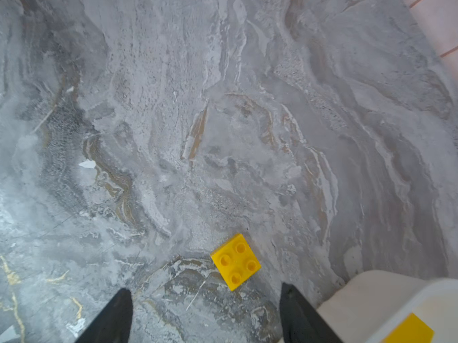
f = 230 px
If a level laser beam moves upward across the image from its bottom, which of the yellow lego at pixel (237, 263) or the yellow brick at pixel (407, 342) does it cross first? the yellow brick
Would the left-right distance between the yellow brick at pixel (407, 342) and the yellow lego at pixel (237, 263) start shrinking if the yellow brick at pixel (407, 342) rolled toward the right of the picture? no
